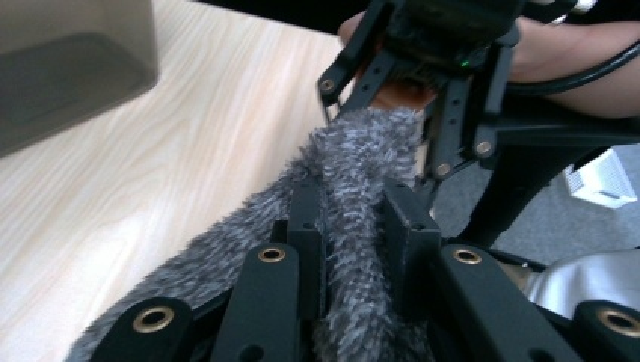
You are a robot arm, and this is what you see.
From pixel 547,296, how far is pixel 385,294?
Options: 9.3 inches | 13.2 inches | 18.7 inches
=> 13.2 inches
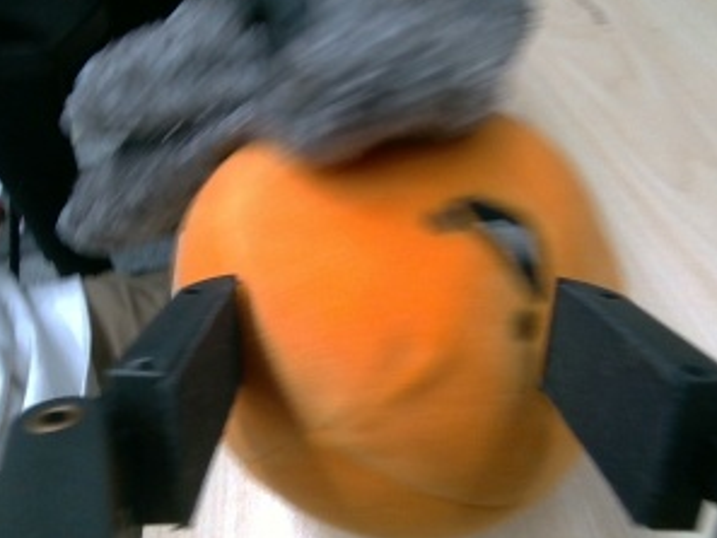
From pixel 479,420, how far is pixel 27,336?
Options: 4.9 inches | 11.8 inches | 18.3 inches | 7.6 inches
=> 11.8 inches
